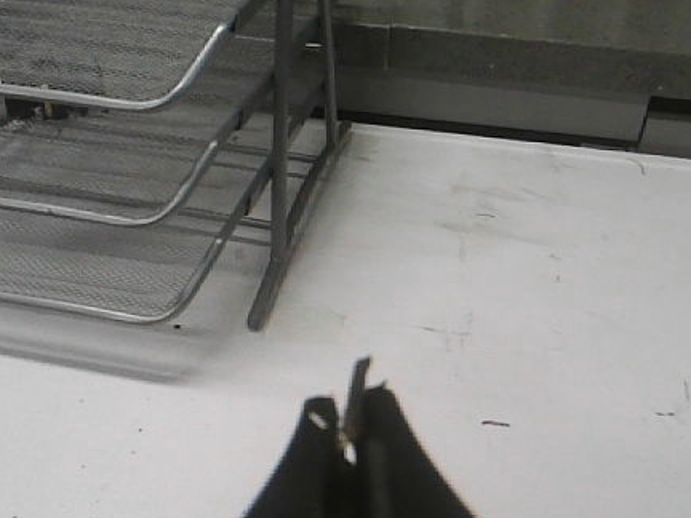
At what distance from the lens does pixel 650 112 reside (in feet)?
2.19

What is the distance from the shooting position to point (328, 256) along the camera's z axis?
0.56m

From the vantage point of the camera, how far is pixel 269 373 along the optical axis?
0.46 m

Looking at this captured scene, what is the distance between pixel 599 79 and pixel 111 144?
404 mm

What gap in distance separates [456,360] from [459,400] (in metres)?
0.03

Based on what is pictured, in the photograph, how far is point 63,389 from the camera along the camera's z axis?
1.453 ft

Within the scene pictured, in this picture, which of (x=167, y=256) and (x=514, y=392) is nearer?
(x=514, y=392)

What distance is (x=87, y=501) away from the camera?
384mm

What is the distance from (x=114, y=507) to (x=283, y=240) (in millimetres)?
203

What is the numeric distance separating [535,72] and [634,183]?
122 millimetres

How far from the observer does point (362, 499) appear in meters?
0.09

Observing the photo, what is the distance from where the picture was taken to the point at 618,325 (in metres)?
0.50

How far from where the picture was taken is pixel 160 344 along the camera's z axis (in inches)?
18.71

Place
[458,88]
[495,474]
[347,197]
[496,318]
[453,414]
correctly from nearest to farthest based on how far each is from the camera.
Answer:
[495,474]
[453,414]
[496,318]
[347,197]
[458,88]

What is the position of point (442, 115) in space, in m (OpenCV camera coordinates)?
(0.087, -0.128, 0.704)

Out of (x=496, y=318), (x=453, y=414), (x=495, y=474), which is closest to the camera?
(x=495, y=474)

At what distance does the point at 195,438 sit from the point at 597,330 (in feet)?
0.84

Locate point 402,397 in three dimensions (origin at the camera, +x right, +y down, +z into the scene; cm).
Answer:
(3.2, 7.8, 44.8)

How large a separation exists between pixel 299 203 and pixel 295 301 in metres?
0.09

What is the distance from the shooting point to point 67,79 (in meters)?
0.40

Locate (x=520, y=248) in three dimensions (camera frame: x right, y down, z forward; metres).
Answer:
(0.126, -0.008, 0.569)

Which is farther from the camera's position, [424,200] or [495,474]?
[424,200]

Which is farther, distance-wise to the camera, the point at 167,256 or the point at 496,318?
the point at 167,256
